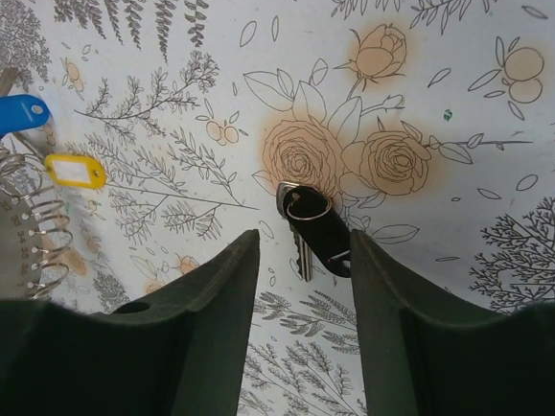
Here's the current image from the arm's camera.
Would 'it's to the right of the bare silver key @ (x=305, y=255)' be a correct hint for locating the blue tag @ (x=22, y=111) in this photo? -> no
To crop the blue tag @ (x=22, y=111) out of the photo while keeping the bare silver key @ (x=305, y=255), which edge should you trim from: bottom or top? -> top
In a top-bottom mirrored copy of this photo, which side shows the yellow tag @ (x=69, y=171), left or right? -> left
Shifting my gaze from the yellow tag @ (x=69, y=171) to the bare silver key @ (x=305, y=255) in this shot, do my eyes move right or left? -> right
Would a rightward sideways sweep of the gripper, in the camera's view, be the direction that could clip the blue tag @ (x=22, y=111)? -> no
